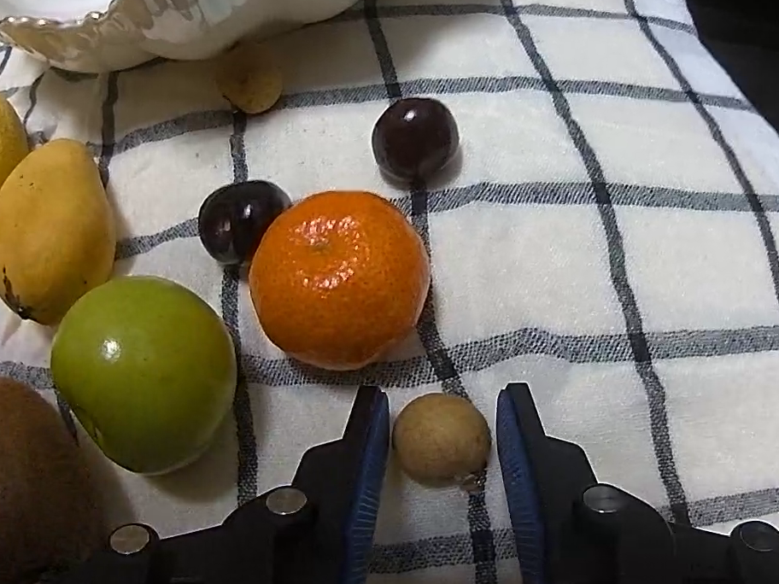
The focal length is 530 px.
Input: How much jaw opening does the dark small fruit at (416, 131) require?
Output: 2.8 centimeters
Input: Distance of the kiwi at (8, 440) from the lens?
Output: 8.9 centimeters
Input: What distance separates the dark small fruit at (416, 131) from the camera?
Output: 15.7 centimeters
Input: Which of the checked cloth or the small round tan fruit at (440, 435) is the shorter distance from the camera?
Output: the small round tan fruit
